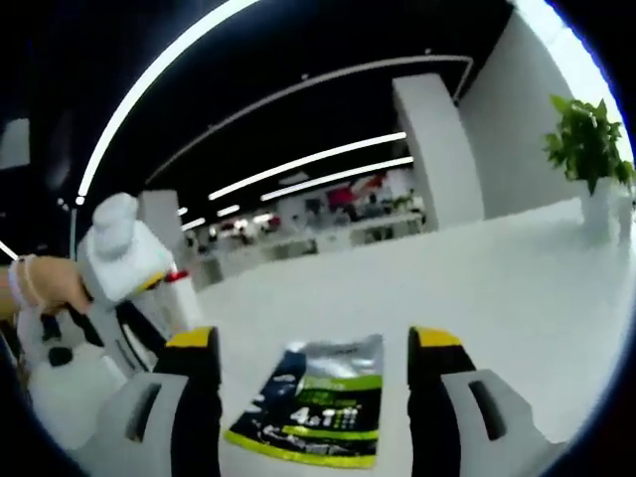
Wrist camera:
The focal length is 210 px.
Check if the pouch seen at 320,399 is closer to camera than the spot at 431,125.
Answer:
yes
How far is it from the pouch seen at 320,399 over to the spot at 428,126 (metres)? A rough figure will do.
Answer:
roughly 2.78m
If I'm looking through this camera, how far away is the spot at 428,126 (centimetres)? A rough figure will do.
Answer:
roughly 204cm
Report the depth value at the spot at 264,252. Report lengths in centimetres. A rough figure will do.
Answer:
roughly 273cm
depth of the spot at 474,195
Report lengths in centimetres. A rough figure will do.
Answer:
roughly 198cm
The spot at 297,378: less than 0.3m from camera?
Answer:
yes
